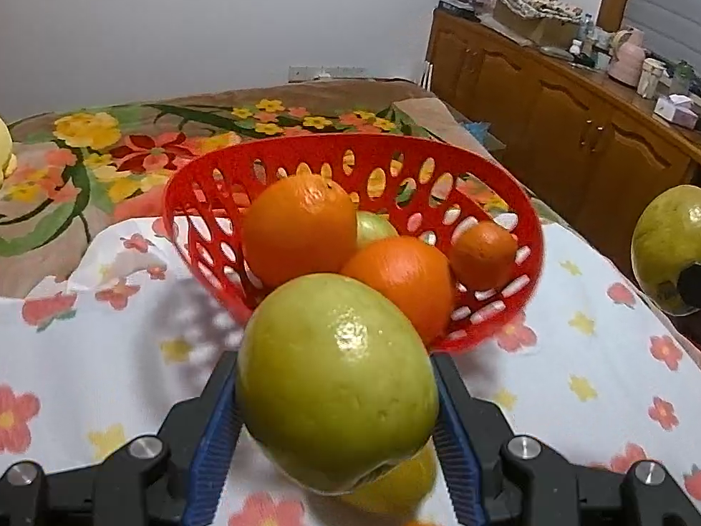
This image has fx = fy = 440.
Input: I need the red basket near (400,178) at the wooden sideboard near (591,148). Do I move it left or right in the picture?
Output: Right.
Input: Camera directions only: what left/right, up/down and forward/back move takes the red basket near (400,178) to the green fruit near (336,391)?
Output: Left by 2.1 inches, down by 3.5 inches and back by 11.3 inches.
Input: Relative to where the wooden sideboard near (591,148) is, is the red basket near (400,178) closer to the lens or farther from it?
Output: Closer.
